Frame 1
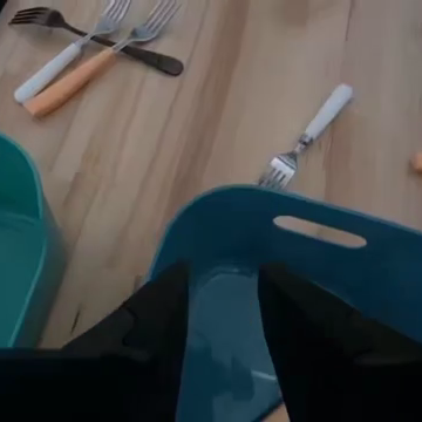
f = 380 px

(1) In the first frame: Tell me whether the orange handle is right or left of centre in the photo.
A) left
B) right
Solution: A)
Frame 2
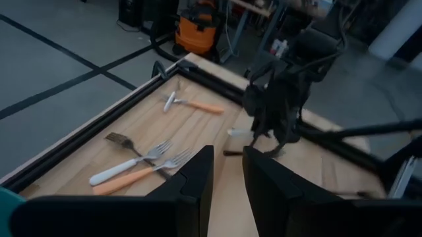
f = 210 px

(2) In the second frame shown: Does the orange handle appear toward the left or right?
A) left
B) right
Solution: A)
